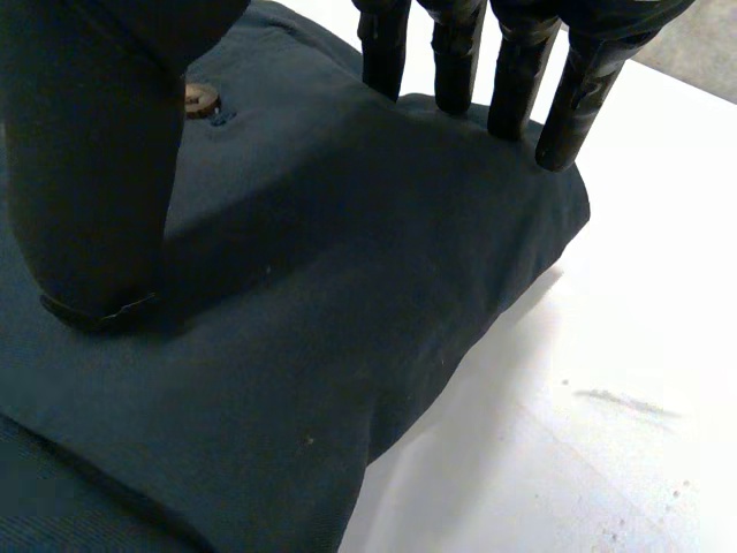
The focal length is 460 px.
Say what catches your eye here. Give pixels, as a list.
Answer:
- button [202,100]
- garment [324,289]

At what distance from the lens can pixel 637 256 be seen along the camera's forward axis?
0.825 ft

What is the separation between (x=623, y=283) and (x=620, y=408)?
0.263 ft

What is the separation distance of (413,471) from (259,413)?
7.2 cm

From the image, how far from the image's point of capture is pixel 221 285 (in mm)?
113

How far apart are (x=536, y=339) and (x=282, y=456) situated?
13.8 cm

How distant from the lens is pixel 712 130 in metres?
0.423

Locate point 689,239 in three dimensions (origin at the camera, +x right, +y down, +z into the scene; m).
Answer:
(0.198, -0.021, 0.274)

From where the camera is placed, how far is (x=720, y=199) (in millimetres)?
319

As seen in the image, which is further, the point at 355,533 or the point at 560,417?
the point at 560,417

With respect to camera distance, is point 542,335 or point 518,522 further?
point 542,335

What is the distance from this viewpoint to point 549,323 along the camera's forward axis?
20.3 centimetres

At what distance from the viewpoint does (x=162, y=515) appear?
8.2 centimetres

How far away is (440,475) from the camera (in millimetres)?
145

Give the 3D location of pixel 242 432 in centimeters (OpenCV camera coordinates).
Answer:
(-2.5, 3.2, 9.1)

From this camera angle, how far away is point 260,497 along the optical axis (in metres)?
0.090

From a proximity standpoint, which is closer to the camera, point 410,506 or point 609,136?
point 410,506

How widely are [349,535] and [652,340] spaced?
0.533 feet
